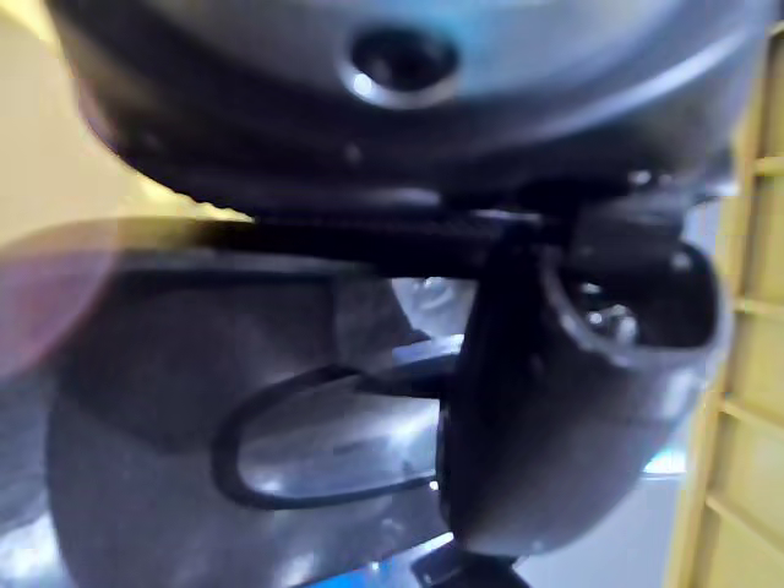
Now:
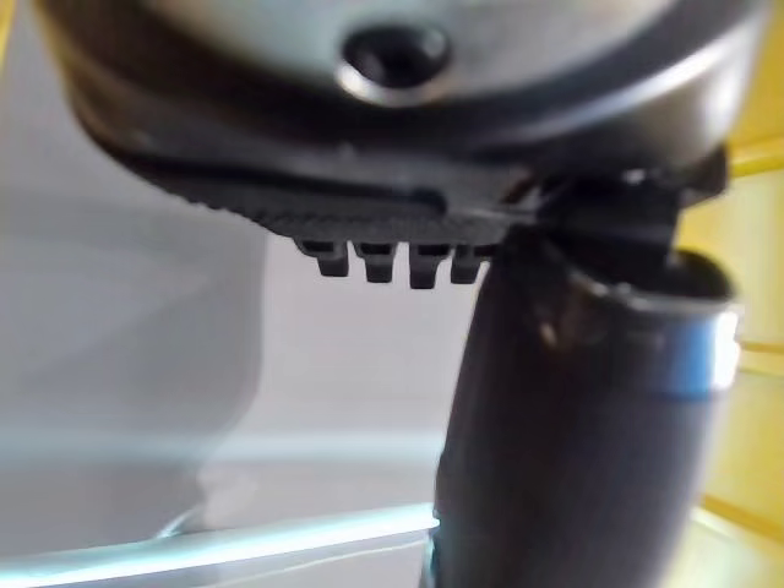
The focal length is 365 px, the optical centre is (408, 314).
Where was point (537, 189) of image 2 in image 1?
on the gripper
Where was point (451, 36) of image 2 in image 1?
moved
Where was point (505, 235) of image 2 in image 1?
on the gripper
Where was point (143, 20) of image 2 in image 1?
on the gripper
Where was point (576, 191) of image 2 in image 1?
on the gripper
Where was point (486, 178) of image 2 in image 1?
on the gripper
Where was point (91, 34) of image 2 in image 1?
on the gripper
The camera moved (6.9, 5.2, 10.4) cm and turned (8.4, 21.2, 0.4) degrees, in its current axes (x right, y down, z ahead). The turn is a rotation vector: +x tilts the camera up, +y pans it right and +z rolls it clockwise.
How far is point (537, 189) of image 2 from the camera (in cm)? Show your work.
Same point in image 1: it moves with the camera, so can't triangulate
Estimated depth ≈ 5.3 cm
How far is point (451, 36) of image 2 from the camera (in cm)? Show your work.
Same point in image 1: it moved, so can't triangulate
Estimated depth ≈ 4.4 cm
